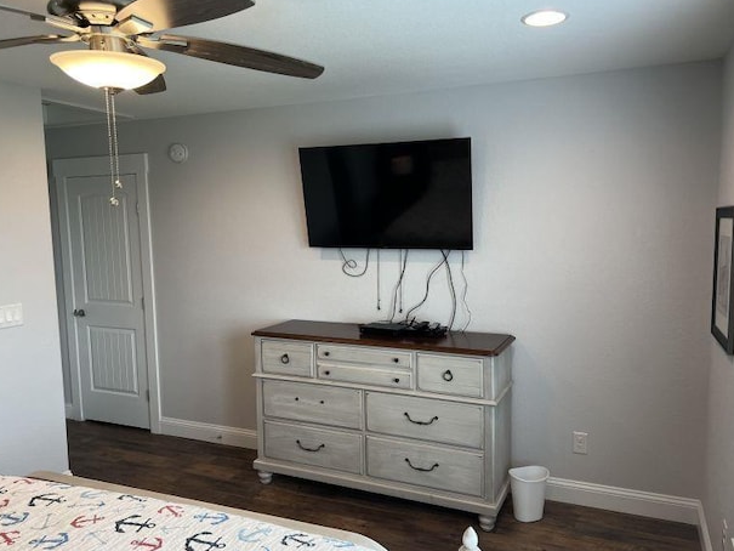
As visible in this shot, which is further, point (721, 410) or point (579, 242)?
point (579, 242)

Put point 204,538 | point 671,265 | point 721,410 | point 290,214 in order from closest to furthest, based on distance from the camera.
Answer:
point 204,538
point 721,410
point 671,265
point 290,214

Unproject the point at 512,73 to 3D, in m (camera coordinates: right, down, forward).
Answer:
(0.76, -1.06, 3.13)

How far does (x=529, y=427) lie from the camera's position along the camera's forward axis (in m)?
3.45

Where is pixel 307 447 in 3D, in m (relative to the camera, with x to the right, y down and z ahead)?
(-0.36, 1.03, 3.58)

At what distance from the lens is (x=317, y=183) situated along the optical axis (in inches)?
147

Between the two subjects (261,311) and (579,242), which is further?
(261,311)

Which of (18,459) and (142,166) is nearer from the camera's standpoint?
(18,459)

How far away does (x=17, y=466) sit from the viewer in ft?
10.8

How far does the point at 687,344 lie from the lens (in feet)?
10.1

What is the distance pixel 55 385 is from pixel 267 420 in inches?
48.9

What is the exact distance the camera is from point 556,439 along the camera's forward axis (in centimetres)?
339

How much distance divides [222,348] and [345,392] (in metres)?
1.28

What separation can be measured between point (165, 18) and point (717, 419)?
2.72 meters

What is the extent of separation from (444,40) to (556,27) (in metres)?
0.45

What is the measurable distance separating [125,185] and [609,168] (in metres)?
3.36

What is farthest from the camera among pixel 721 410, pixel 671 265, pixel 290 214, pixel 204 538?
pixel 290 214

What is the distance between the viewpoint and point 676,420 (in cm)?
313

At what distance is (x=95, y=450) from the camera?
14.1 feet

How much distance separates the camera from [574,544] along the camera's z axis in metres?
2.97

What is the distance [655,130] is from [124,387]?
13.5 ft

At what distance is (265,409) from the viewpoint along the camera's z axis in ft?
12.1

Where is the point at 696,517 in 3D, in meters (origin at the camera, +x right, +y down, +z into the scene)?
(1.72, 1.26, 3.10)
